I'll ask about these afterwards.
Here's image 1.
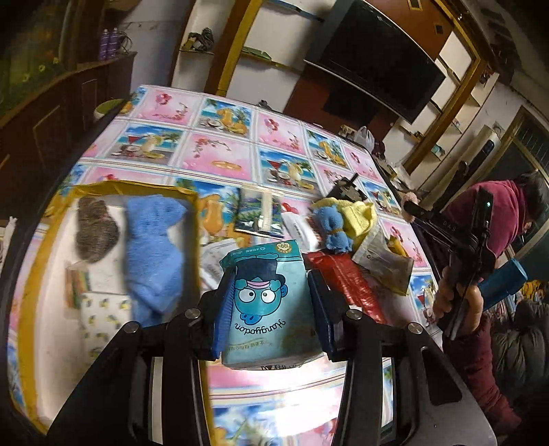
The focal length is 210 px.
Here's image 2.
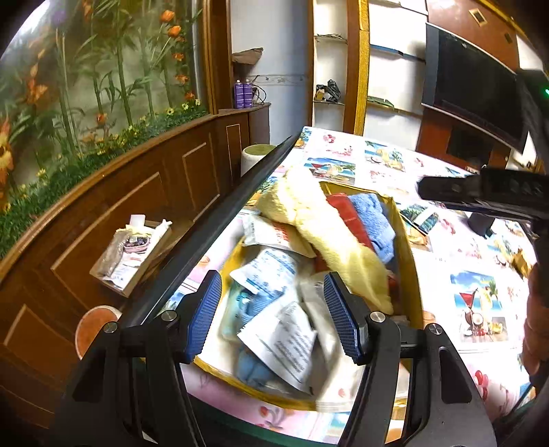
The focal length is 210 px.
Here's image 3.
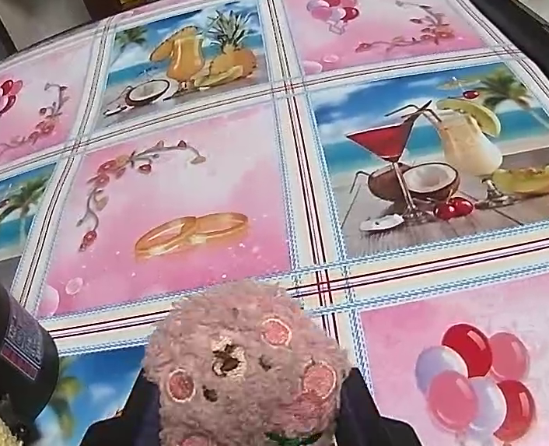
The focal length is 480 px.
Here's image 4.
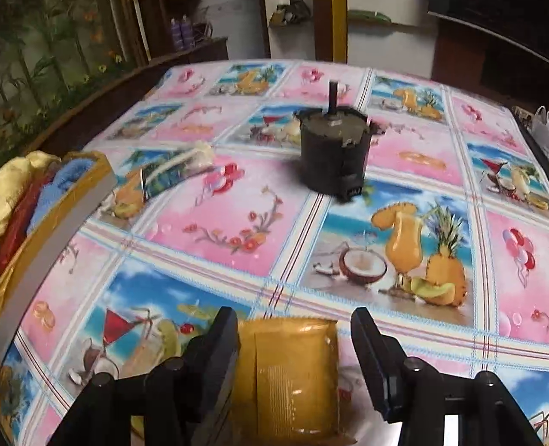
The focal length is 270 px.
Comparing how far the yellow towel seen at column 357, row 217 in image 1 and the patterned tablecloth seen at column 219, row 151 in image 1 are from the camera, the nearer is the yellow towel.
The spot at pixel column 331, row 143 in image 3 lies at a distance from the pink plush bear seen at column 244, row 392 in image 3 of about 0.163 metres.
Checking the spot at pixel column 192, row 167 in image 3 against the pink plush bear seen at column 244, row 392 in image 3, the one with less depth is the pink plush bear seen at column 244, row 392 in image 3.
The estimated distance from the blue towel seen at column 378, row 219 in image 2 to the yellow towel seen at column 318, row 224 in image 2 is 0.101 metres.
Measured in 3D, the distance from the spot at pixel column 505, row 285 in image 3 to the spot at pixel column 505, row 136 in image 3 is 0.089 metres.
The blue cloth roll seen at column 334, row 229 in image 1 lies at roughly 0.298 metres from the camera.
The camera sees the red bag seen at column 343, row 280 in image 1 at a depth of 0.259 metres.
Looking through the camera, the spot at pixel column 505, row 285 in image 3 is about 0.162 metres away.
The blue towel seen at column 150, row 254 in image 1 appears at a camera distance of 0.166 metres.
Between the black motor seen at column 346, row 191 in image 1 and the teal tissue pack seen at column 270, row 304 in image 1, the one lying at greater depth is the black motor.
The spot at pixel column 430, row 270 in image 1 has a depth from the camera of 0.412 metres.
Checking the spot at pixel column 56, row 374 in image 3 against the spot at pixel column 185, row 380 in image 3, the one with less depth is the spot at pixel column 185, row 380 in image 3.
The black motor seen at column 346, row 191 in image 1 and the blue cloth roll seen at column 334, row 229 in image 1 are 0.086 metres apart.
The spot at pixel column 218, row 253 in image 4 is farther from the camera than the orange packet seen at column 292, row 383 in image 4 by 0.090 metres.
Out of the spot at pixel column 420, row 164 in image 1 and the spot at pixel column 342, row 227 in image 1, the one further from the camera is the spot at pixel column 420, row 164 in image 1.
